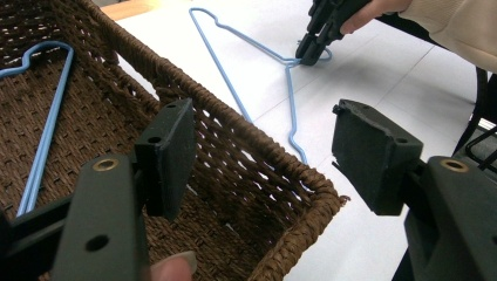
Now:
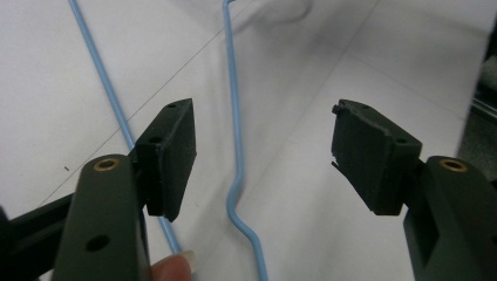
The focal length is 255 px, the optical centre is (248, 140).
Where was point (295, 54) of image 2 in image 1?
[356, 96]
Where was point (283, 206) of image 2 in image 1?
hidden
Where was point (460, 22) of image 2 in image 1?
[457, 95]
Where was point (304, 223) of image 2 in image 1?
hidden
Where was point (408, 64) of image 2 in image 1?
[423, 111]
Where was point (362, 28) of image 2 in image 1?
[395, 89]
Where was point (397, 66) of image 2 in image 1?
[416, 110]
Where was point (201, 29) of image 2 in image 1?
[304, 77]
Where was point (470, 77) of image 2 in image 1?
[463, 123]
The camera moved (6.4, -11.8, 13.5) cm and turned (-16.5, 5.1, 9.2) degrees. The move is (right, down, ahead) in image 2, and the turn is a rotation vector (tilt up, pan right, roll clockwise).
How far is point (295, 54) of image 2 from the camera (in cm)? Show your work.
Match in image 1: (356, 96)
Lens distortion: small
Corrected for the turn = (356, 96) rotated by (16.5, -5.1, -9.2) degrees = (325, 0)
Parallax in y = 0 - 54 = -54 px
Pixels from centre = 0 - 140 = -140 px
Depth = (focal length * move down - pixels from centre * move ahead) / parallax = (255 * (-11.8) - (-140) * 13.5) / (-54) = (-3009 - (-1890)) / (-54) = -1119 / (-54) = 20.7 cm
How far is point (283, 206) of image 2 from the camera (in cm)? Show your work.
Match in image 1: hidden, so can't triangulate
Depth ≈ 15.5 cm
